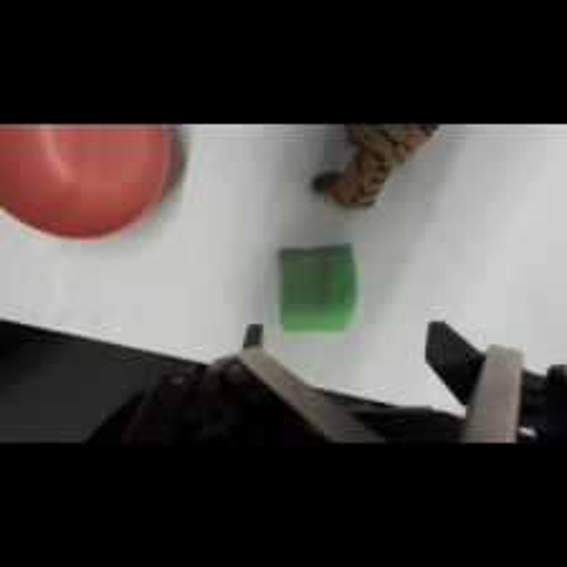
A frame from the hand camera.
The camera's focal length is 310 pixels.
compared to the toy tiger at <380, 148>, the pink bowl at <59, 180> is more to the left in this shot.
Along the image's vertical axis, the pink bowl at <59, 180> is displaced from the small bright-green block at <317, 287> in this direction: up.
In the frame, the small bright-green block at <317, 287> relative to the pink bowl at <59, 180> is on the right.
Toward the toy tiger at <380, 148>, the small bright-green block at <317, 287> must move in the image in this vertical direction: up.
